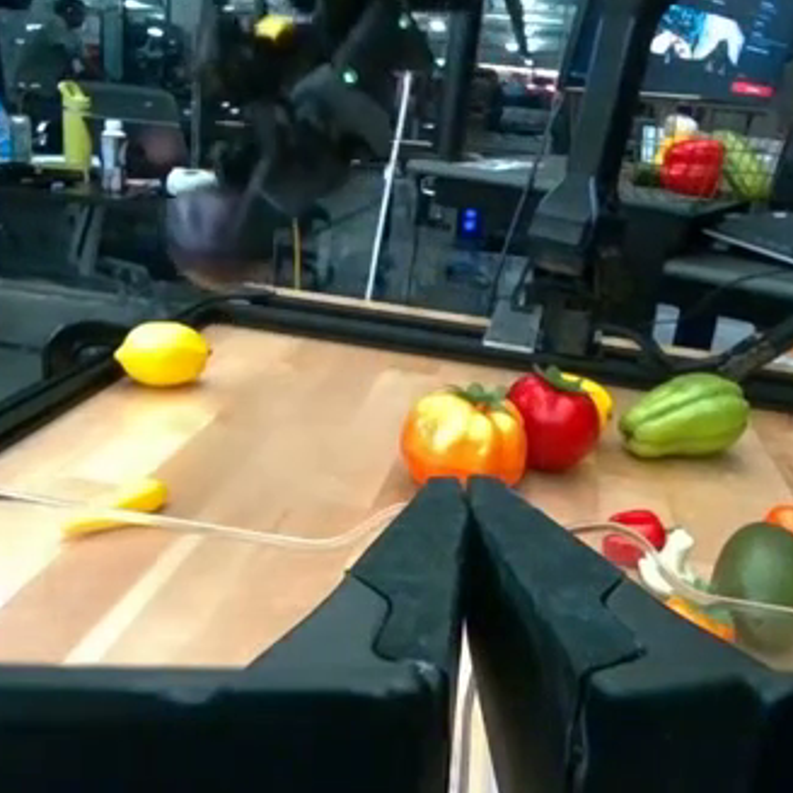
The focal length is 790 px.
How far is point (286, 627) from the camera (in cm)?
35.8
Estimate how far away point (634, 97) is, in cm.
67.5
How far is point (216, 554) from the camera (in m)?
0.407
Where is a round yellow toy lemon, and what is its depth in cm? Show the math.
Position in the image: (160, 354)
Opposite edges: (114, 354), (209, 354)
Size in pixels = 209 - 114 = 95 px
Physical size ≈ 7.1 cm
Distance from the camera = focal length × physical size / size in pixels = 790 × 7.1 / 95 = 59.0 cm
